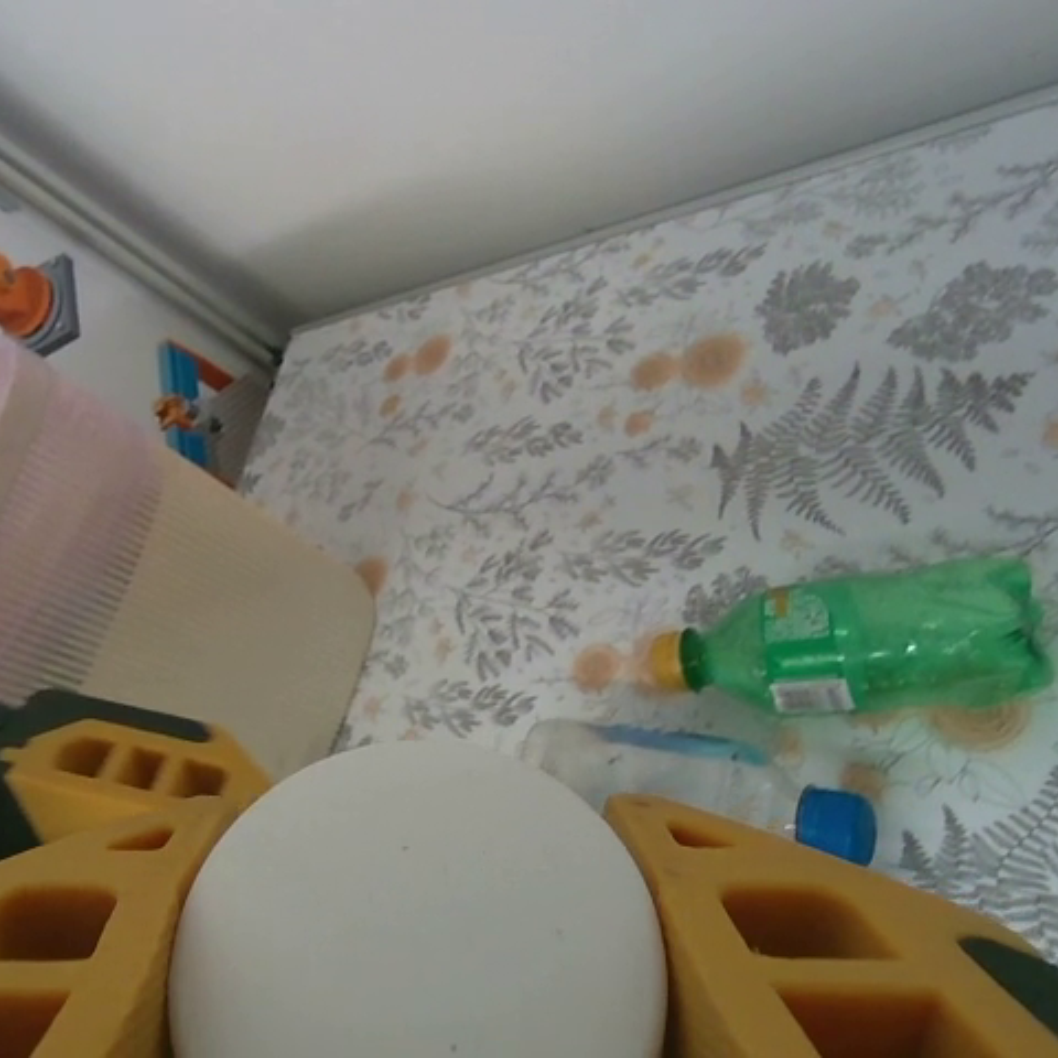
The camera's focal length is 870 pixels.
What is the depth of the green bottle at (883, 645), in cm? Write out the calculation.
Real size: about 15.9 cm
Edge pixels: (653, 680), (1039, 623)
Size in the image = sqrt((1039 - 653)^2 + (680 - 623)^2) = 390 px
Depth = focal length * real size / size in the image = 870 * 15.9 / 390 = 35.5 cm
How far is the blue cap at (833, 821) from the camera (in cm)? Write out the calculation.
Real size: about 3.1 cm
Edge pixels: (798, 809), (875, 835)
Size in the image = sqrt((875 - 798)^2 + (835 - 809)^2) = 81 px
Depth = focal length * real size / size in the image = 870 * 3.1 / 81 = 33.3 cm
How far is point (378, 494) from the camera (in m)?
0.703
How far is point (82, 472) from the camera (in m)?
0.464
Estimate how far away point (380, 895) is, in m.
0.068
